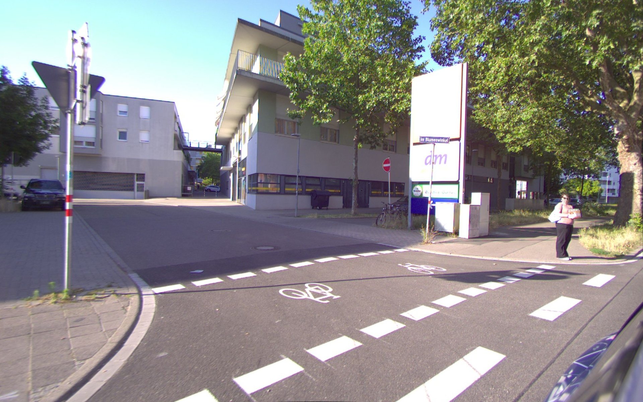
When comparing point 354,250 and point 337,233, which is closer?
point 354,250

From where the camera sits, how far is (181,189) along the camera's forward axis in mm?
43138

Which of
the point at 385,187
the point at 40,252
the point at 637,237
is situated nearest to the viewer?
the point at 40,252

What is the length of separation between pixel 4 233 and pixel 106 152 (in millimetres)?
34770

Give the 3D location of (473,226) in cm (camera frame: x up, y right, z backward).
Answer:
(-98, 534, -1135)

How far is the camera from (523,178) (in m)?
52.0

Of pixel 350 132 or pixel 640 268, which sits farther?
pixel 350 132

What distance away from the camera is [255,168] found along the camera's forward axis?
2297 centimetres

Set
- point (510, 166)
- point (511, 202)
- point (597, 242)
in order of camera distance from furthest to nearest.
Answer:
point (510, 166) → point (511, 202) → point (597, 242)

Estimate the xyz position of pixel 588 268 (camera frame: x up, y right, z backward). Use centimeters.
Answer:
(-151, 596, -731)

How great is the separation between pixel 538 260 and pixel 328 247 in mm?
5155

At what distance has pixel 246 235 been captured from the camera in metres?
10.7

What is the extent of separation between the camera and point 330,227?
13489 mm

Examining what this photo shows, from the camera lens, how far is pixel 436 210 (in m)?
12.7

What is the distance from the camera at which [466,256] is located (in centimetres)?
830

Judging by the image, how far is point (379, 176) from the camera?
99.9 feet

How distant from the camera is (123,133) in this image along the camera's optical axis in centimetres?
4062

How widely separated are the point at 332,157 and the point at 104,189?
128 ft

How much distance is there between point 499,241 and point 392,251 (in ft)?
13.8

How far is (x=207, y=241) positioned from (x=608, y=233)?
14399 millimetres

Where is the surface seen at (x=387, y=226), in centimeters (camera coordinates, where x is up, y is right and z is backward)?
(-118, 289, -1369)

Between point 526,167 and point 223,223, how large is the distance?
50.6 meters

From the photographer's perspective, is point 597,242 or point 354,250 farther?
point 597,242
